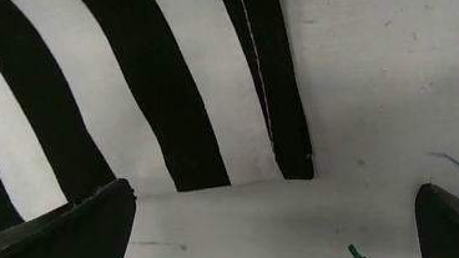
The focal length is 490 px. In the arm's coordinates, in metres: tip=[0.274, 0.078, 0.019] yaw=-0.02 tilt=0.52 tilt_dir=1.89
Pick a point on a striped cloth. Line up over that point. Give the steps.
Striped cloth: pixel (89, 25)
Going straight down, the gripper lands at: (279, 182)
Error right in the image ≈ -0.058 m
Error up in the image ≈ 0.048 m
Image right, in the arm's axes = (cos(yaw), sin(yaw)) = (cos(-0.02), sin(-0.02)) = (1.000, -0.020)
Image up, in the arm's axes = (-sin(yaw), cos(yaw)) = (0.020, 1.000)
Move = error right × image right + error up × image up = -0.058 × (1.000, -0.020) + 0.048 × (0.020, 1.000) = (-0.057, 0.049) m
Target = tip + move = (0.274, 0.078) + (-0.057, 0.049) = (0.217, 0.127) m
Length of the move = √((-0.057)² + 0.049²) = 0.075 m
Lined up to begin with (within 0.02 m)? 0.075 ≥ 0.02, so no
